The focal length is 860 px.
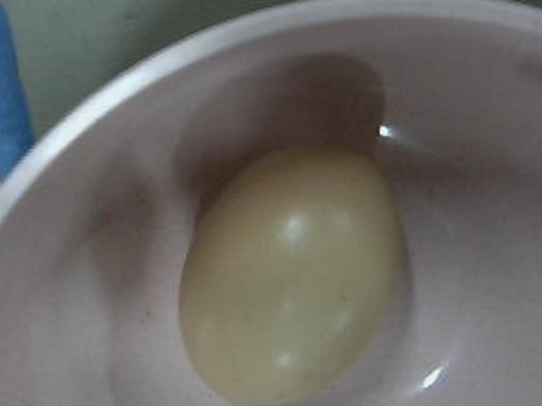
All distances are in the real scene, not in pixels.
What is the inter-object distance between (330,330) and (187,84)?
0.055m

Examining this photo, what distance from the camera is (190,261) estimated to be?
0.579 feet

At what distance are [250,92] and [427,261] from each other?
0.202ft

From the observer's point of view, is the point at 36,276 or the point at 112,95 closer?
the point at 112,95

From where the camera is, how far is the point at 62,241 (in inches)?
6.34

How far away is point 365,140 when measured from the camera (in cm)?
19.2

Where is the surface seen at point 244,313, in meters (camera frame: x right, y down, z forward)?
(-0.005, 0.021, 0.168)

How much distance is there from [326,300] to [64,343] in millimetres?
52

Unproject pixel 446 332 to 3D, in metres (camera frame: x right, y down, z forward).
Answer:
(0.042, 0.031, 0.211)

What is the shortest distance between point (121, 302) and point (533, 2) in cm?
11.3

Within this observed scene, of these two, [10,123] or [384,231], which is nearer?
[384,231]

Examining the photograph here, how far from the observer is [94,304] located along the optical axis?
181 mm

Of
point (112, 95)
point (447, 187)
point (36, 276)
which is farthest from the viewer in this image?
point (447, 187)

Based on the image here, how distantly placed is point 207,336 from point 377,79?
0.062 metres

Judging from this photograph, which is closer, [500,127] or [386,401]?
[500,127]

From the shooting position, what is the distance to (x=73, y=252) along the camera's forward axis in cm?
16.9

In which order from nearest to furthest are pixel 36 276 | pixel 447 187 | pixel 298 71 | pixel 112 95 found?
pixel 112 95 → pixel 36 276 → pixel 298 71 → pixel 447 187

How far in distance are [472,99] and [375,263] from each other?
0.038 m

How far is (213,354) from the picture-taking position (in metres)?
0.173

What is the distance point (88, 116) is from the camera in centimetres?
12.6

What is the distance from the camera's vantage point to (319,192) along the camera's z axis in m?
0.169

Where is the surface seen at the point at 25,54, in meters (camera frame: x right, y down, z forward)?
(-0.055, -0.033, 0.189)

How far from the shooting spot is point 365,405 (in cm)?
21.4
